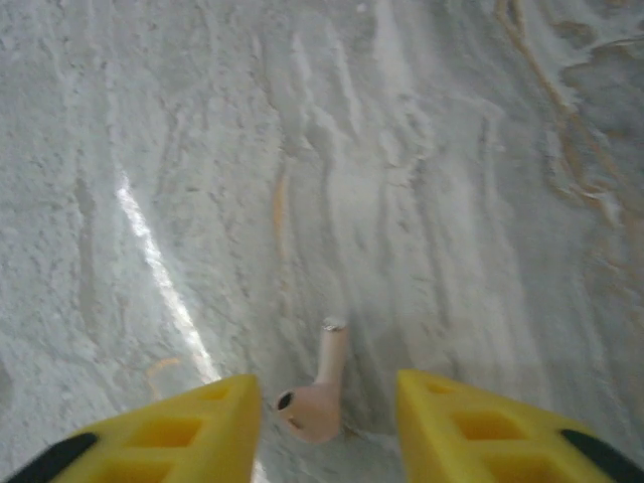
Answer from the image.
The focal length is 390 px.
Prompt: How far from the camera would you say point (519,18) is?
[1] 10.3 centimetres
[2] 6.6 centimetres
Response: 1

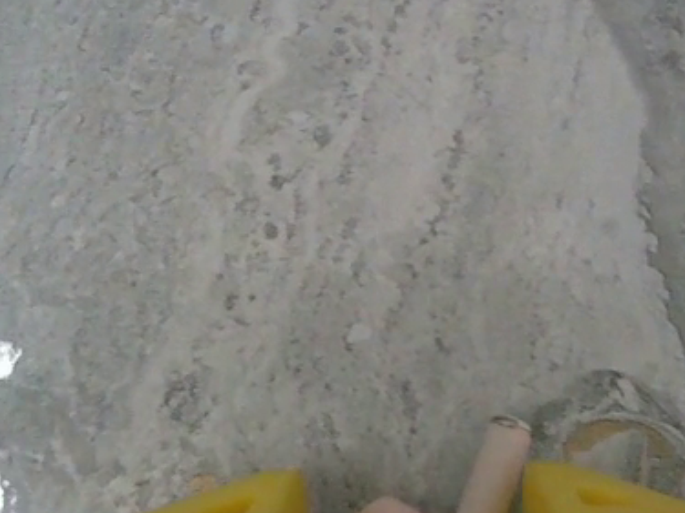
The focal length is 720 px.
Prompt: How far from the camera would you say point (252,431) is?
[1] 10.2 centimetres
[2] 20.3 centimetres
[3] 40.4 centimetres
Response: 1

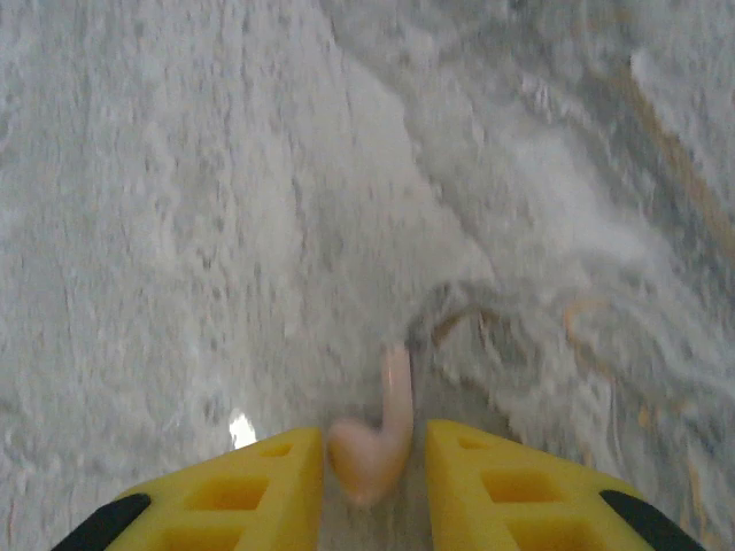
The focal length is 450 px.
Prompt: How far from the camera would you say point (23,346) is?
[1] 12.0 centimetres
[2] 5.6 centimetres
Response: 1

